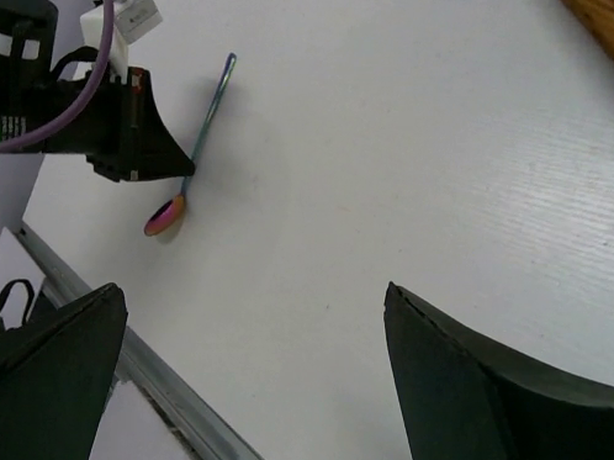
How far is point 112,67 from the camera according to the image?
15.08 inches

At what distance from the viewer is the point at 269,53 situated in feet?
1.553

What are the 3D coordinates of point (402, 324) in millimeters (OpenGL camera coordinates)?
(26, -26, -131)

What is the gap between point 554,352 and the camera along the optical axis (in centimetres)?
28.2

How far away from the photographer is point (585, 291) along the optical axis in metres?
0.280

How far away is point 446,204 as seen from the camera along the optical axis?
0.338 meters

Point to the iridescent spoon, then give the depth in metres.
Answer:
(167,216), 0.483 metres

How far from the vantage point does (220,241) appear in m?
0.461

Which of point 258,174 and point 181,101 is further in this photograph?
point 181,101

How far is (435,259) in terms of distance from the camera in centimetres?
33.4

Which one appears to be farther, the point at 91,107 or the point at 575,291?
the point at 91,107

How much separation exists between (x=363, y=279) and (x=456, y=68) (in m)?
0.166

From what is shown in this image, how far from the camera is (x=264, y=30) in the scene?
48.4cm

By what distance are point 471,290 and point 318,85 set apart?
0.221 meters

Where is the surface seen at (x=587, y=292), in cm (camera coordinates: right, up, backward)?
(15.7, -3.5, -27.9)

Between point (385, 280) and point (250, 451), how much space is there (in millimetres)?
185

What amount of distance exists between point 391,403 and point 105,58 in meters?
0.326

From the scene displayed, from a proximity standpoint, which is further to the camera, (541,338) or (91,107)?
(91,107)
